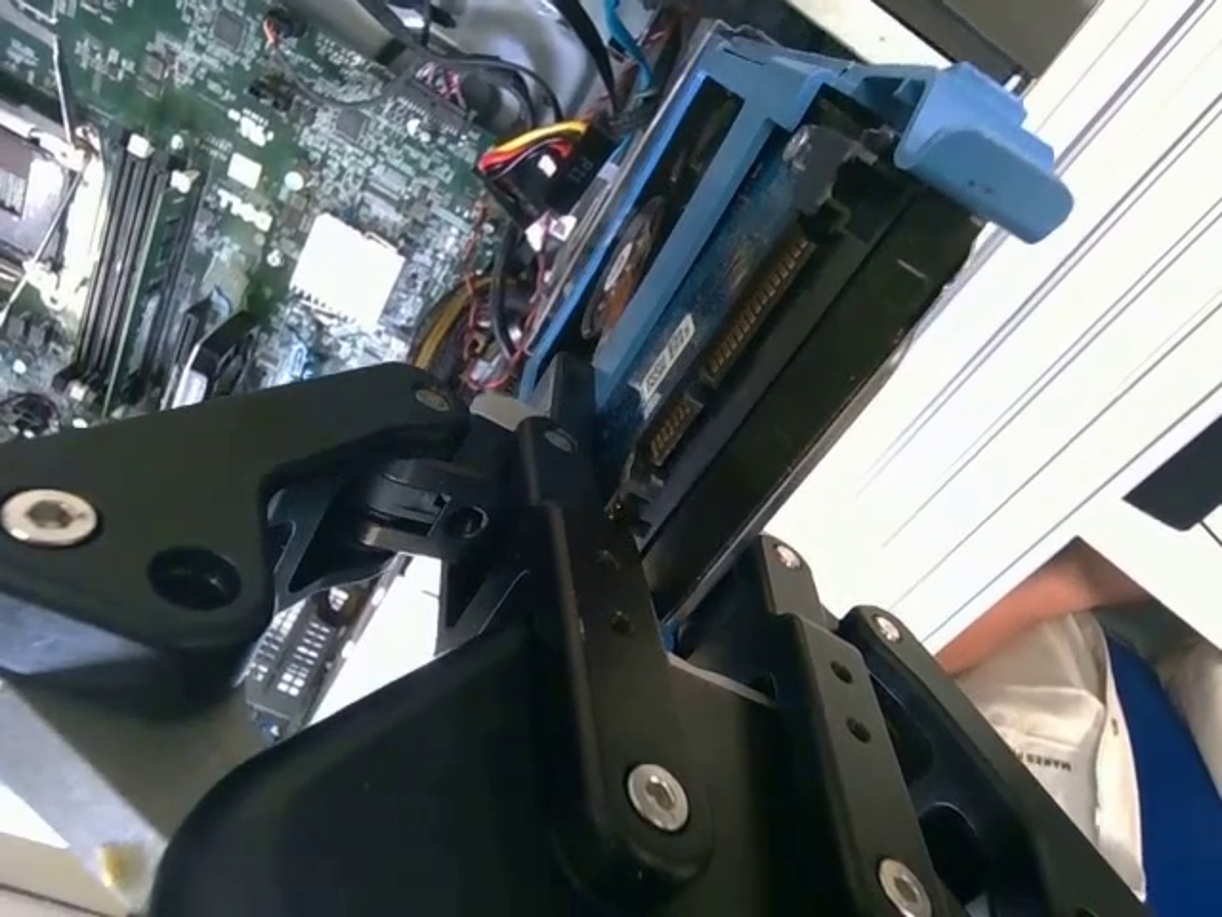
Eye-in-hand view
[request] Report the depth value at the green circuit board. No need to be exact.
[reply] 13 inches
